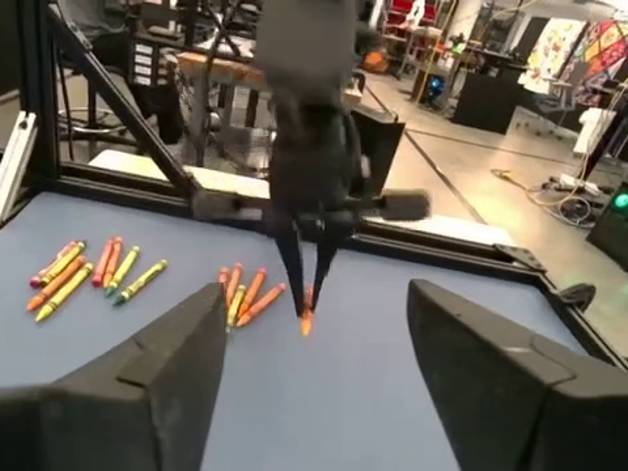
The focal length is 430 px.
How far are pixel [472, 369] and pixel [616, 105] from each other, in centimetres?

The Euclidean distance from pixel [472, 369] to pixel [616, 105] measures 426.6 cm.

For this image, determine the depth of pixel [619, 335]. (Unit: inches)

In camera coordinates, pixel [619, 335] has a depth of 89.1 in.

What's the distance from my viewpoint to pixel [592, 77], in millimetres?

The range from the camera to pixel [592, 77] is 4613 mm.

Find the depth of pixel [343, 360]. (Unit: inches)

Looking through the camera, pixel [343, 360] is about 16.6 in away.

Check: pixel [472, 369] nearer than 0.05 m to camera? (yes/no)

no

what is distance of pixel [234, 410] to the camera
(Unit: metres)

The distance between the lens and pixel [234, 410] is 0.339 m.

